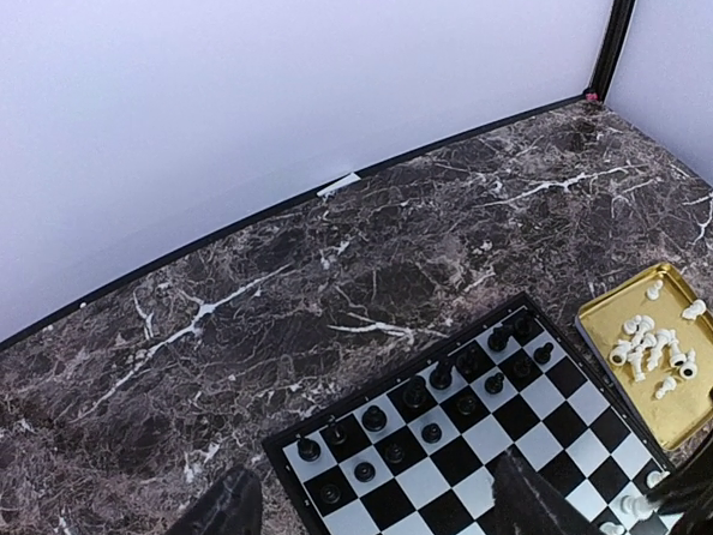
### How far does the white pawn at pixel x=652, y=292 lie from the point of view of this shot, in millimetres? Reply in plain English.
Close to 388 mm.

### Find the left/right offset of the gold tray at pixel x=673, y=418 relative to the tips of the gripper. Give it in millimetres. Reply in plain English.
Something like 293 mm to the right.

### How far to the side of the end effector does the white pawn at pixel x=652, y=292 lie, in millimetres? Reply in plain English.
Should be 315 mm to the right.

### What is the forward (approach-axis) distance from the jaw tips to the board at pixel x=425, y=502, in millimetres? Reply in plain English.
The board is 115 mm ahead.

### Move the end effector until it points at the board — how far in each direction, sideways and vertical, in millimetres? Reply in plain English.
Move 39 mm to the right and 185 mm down to align with the board.

### Looking at the image, how far left or right of the fingertips is the black chessmen at pixel x=309, y=448, in millimetres? Reply in plain English.
48 mm to the left or so.

